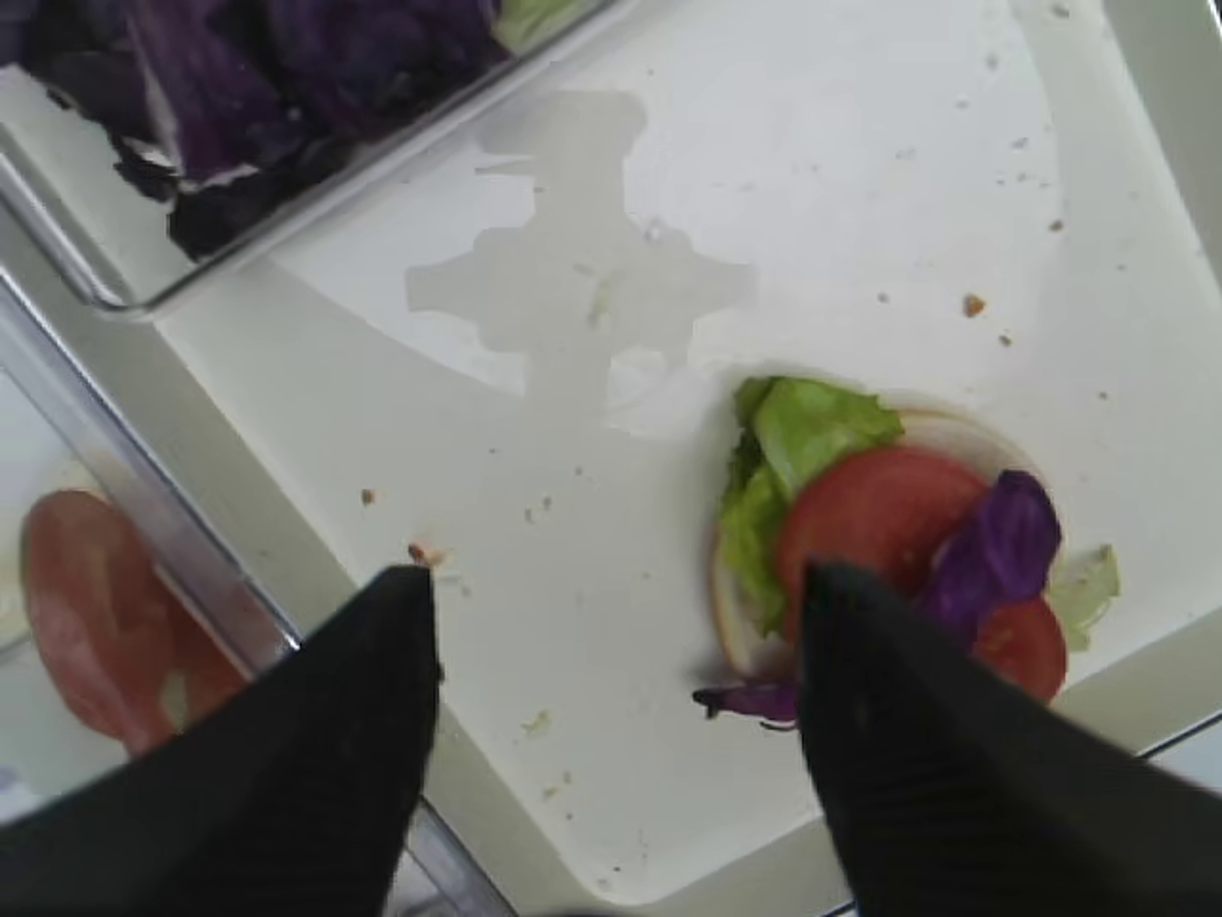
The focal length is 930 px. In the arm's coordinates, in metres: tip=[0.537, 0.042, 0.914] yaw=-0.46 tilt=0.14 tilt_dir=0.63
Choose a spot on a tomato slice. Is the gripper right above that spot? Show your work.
Tomato slice: at (1020, 644)
Going straight down, the gripper lands at: (580, 408)
Error right in the image ≈ 0.107 m
Error up in the image ≈ -0.056 m
Image right, in the arm's axes = (cos(yaw), sin(yaw)) = (cos(-0.46), sin(-0.46)) = (0.896, -0.444)
Image up, in the arm's axes = (-sin(yaw), cos(yaw)) = (0.444, 0.896)
Move = error right × image right + error up × image up = 0.107 × (0.896, -0.444) + (-0.056) × (0.444, 0.896) = (0.071, -0.098) m
Target = tip + move = (0.537, 0.042) + (0.071, -0.098) = (0.608, -0.056) m
Distance to move = √(0.071² + (-0.098)²) = 0.121 m
Lined up (within 0.02 m)? 0.121 ≥ 0.02, so no
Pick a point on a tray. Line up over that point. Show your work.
Tray: at (728, 195)
Going straight down, the gripper lands at: (580, 408)
Error right in the image ≈ 0.036 m
Error up in the image ≈ 0.053 m
Image right, in the arm's axes = (cos(yaw), sin(yaw)) = (cos(-0.46), sin(-0.46)) = (0.896, -0.444)
Image up, in the arm's axes = (-sin(yaw), cos(yaw)) = (0.444, 0.896)
Move = error right × image right + error up × image up = 0.036 × (0.896, -0.444) + 0.053 × (0.444, 0.896) = (0.056, 0.032) m
Target = tip + move = (0.537, 0.042) + (0.056, 0.032) = (0.593, 0.074) m
Distance to move = √(0.056² + 0.032²) = 0.064 m
Lined up to begin with (within 0.02 m)? 0.064 ≥ 0.02, so no
